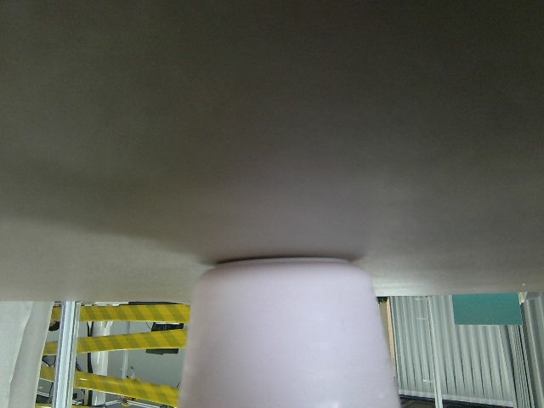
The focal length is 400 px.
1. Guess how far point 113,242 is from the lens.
8.6 centimeters.
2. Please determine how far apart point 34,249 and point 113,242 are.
2.5 centimeters
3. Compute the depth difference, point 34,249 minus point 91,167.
About 5.1 centimeters further away.
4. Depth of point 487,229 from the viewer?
Somewhere near 8.0 centimeters.
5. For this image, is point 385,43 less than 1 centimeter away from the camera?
no
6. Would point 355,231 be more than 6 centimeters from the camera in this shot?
yes
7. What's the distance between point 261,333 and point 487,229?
About 5.4 centimeters apart.
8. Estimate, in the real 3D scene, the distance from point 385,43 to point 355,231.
About 5.4 centimeters, straight-line.
